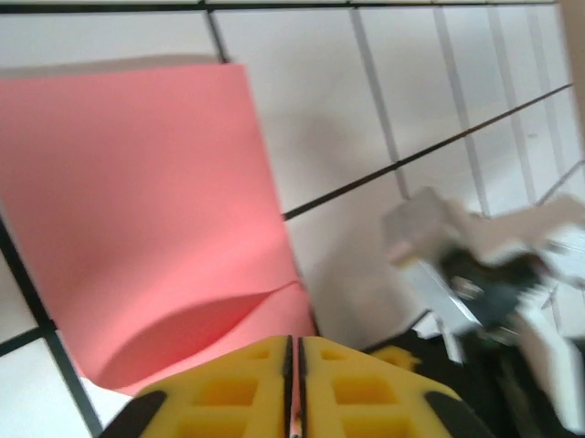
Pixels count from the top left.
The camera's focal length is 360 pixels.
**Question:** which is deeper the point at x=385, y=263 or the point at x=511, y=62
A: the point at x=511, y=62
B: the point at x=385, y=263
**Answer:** A

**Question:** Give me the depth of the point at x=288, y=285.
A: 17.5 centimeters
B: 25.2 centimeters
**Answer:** A

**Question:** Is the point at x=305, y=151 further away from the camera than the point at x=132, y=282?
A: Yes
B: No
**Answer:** A

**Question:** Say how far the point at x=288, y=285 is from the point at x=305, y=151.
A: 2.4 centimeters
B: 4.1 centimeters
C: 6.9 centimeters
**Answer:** C

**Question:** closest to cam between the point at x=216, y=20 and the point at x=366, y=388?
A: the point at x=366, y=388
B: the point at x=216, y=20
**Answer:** A

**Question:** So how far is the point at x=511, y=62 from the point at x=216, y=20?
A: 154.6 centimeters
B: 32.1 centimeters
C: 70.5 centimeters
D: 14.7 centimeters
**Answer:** B

